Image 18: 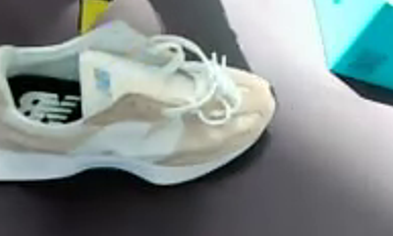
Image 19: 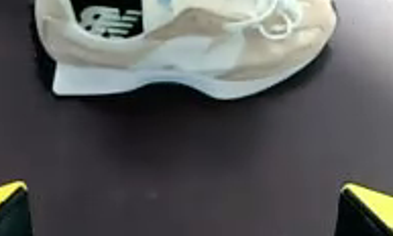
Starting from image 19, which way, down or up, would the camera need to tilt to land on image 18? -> up
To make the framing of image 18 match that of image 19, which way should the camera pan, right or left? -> left
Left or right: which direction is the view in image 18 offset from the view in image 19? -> right
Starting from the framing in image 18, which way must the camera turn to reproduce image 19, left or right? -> left
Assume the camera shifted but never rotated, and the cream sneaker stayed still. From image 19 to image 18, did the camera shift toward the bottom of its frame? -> no
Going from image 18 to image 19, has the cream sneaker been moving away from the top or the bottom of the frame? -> the bottom
